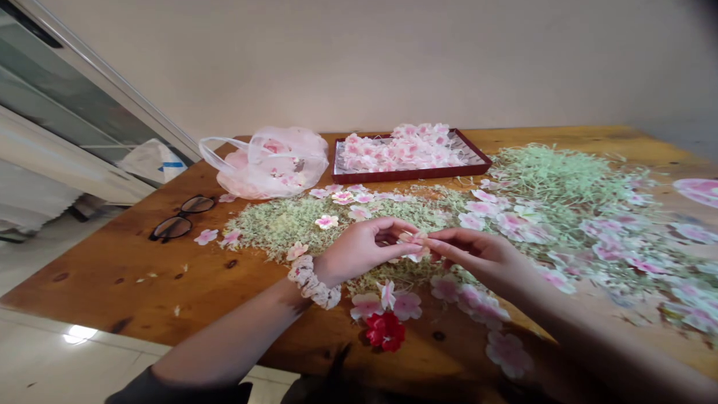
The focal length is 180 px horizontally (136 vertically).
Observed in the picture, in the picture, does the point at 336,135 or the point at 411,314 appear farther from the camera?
the point at 336,135

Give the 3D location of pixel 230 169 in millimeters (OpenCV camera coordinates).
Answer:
(-237, -79, 332)

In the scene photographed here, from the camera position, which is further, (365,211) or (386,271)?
(365,211)

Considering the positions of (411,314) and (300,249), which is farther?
(300,249)

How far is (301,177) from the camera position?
410 mm

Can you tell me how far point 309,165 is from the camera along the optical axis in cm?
45.1

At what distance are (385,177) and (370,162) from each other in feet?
0.201

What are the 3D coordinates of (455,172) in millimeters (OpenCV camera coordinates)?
(200, -81, 378)

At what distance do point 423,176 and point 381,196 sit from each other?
113mm

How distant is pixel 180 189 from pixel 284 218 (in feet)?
1.135

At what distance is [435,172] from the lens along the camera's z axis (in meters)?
0.380

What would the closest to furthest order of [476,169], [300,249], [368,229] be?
[368,229] < [300,249] < [476,169]

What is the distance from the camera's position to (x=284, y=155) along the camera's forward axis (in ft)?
1.019

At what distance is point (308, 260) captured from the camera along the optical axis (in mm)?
177

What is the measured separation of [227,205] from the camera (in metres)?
0.395

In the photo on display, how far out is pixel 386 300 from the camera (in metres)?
0.202

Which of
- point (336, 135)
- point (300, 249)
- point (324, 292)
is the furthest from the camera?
point (336, 135)

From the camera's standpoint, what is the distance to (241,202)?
0.400 m

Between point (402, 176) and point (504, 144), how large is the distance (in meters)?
0.321

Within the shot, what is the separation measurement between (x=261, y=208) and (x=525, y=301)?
41.1 centimetres

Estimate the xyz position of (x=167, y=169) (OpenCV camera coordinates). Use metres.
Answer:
(-0.921, -0.205, 0.866)

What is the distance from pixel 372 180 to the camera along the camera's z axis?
1.308 ft

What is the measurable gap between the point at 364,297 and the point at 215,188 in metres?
0.458
